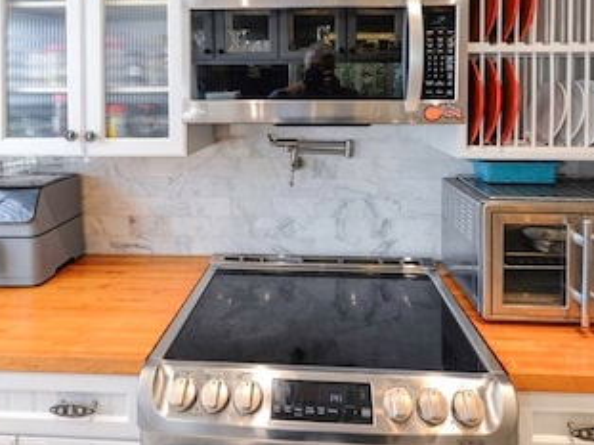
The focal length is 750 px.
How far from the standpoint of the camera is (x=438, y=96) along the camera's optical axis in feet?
6.24

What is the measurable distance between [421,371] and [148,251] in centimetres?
124

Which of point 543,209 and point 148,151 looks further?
point 148,151

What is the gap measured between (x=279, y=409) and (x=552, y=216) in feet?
2.63

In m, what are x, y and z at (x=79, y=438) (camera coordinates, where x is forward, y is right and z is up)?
(1.58, -0.47, -0.46)

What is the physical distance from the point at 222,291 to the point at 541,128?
96 cm

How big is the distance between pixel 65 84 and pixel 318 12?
0.74 metres

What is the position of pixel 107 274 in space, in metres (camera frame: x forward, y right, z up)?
(2.27, -0.57, -0.16)

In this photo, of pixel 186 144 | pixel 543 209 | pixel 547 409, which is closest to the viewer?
pixel 547 409

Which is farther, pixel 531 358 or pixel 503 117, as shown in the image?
pixel 503 117

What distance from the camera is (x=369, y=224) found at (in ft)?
7.88

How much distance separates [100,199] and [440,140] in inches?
43.6

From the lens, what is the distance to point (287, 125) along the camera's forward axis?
219cm

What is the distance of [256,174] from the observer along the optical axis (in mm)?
2426

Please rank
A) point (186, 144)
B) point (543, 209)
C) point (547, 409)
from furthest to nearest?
point (186, 144)
point (543, 209)
point (547, 409)

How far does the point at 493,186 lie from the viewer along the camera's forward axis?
2099 millimetres

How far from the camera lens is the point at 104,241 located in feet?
8.15

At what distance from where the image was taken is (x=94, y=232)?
2.49m

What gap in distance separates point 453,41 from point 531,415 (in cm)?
93

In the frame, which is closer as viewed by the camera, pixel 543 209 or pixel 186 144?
pixel 543 209

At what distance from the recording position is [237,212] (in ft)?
8.00

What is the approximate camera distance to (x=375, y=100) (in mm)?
1917

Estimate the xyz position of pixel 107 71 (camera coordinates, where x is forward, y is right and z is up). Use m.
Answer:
(2.12, -0.52, 0.41)
